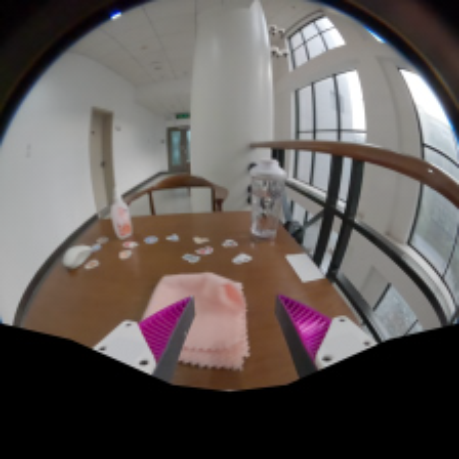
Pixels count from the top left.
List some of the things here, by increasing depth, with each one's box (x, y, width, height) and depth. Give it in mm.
- pink cloth: [143, 273, 105, 96], 204 mm
- white paper card: [287, 254, 37, 29], 360 mm
- small sticker: [182, 254, 19, 10], 391 mm
- clear plastic bottle: [250, 160, 37, 80], 393 mm
- small sticker: [232, 254, 20, 10], 395 mm
- clear plastic bottle: [111, 186, 22, 54], 428 mm
- wooden chair: [125, 174, 102, 41], 1130 mm

